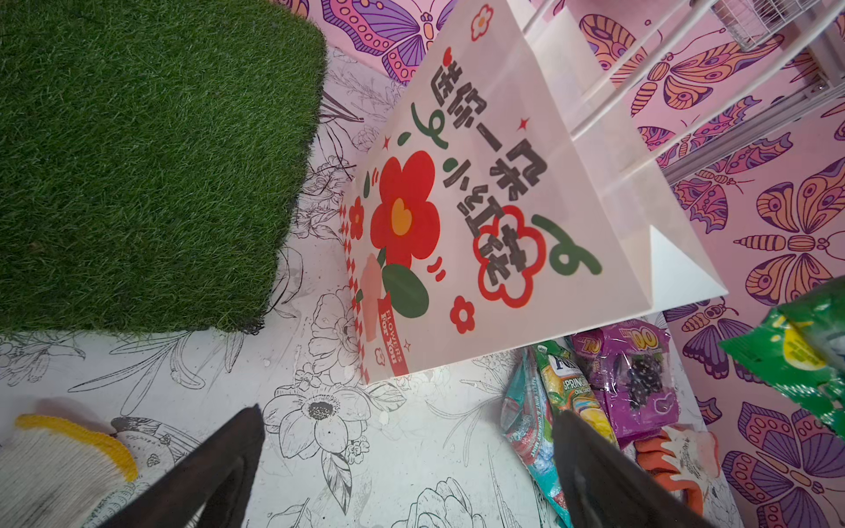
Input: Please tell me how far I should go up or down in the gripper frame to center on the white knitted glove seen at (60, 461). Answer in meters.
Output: 0.106 m down
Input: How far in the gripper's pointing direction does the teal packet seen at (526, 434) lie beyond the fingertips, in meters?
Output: approx. 0.155 m
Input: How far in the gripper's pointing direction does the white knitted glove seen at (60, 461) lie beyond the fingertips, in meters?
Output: approx. 0.051 m
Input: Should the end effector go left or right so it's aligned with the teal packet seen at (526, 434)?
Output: right
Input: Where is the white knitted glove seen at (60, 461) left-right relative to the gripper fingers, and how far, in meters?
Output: 0.223 m left
